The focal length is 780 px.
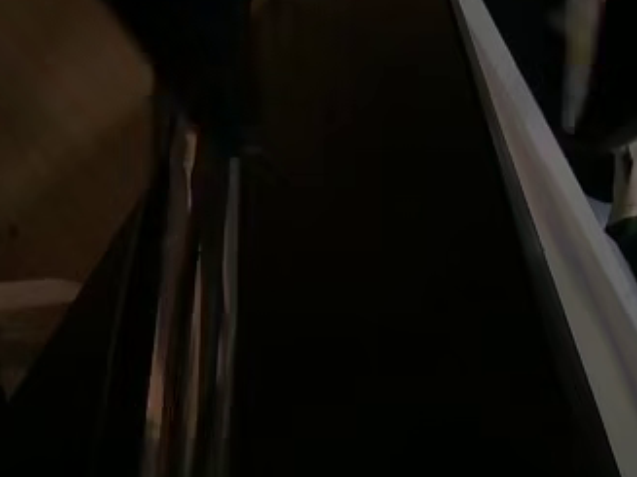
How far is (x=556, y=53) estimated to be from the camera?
0.659 meters

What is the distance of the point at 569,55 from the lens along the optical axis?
0.646 meters

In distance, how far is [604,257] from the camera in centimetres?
65.5

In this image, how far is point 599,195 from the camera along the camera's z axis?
2.327 feet

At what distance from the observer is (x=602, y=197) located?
71.0 centimetres

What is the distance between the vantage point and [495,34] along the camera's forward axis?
60.4cm

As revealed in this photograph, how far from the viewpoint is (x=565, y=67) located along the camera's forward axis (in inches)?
25.87

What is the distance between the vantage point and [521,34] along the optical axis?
0.660 metres

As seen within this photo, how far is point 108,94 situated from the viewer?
2.464ft
